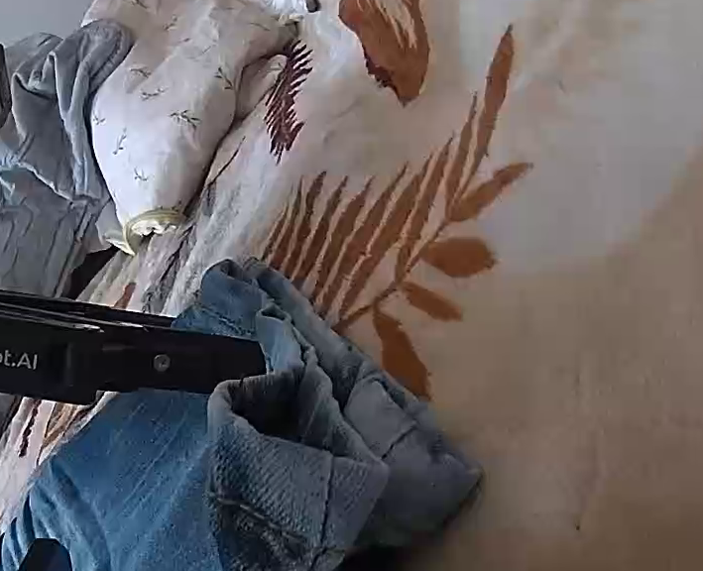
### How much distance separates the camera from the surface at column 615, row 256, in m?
0.109 meters

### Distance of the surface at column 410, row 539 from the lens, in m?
0.108 meters

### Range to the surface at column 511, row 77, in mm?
160 millimeters

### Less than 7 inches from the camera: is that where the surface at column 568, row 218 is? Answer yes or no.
yes

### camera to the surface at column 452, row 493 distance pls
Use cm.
10.5 centimeters

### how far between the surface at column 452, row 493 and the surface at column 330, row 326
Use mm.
78 millimeters

